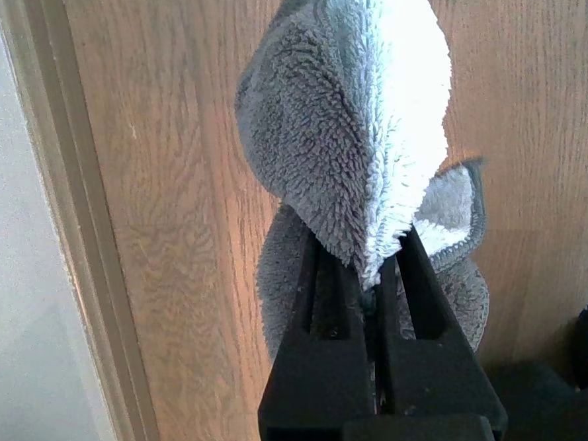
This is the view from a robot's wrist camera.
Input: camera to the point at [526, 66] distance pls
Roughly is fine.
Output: Maybe 42 cm.
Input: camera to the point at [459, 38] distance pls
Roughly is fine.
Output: Maybe 41 cm.
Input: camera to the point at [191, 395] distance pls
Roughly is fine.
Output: Maybe 61 cm.
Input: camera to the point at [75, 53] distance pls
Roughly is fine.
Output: Maybe 44 cm.
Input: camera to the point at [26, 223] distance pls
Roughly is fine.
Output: Maybe 40 cm.
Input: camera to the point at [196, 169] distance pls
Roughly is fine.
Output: Maybe 48 cm.
